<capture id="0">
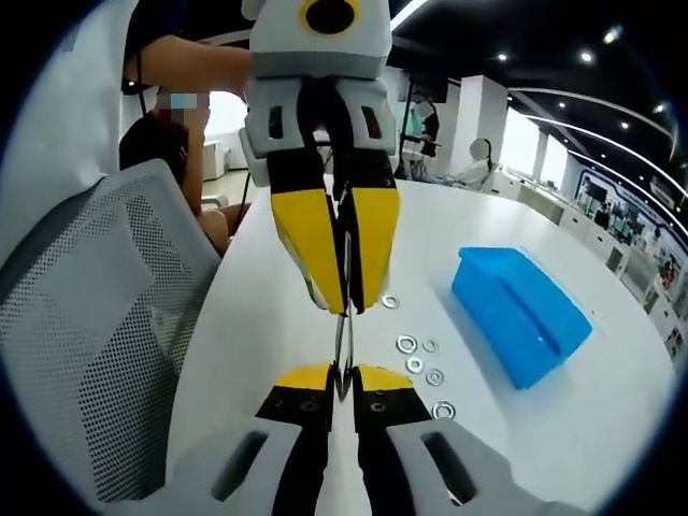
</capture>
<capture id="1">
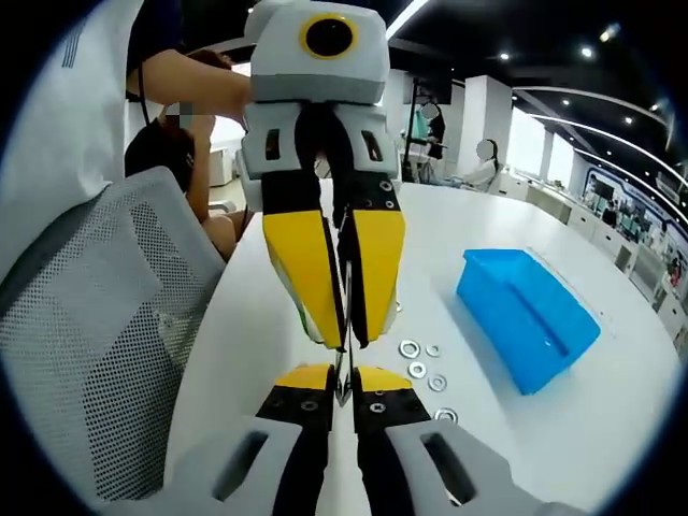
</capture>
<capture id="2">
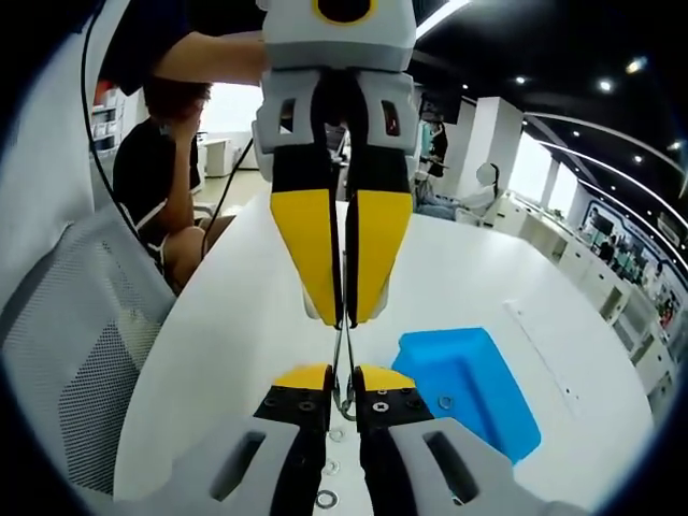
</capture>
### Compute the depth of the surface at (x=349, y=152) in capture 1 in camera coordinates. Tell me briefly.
10 cm, roughly.

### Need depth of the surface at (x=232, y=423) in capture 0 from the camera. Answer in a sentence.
The surface at (x=232, y=423) in capture 0 sits about 11 cm away.

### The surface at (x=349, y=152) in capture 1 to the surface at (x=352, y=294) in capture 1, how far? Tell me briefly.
Around 6 cm, point to point.

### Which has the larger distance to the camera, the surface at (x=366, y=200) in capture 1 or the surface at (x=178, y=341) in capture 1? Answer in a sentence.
The surface at (x=178, y=341) in capture 1 sits farther back.

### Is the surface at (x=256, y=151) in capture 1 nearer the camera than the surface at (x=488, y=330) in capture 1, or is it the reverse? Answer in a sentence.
That would be the surface at (x=256, y=151) in capture 1.

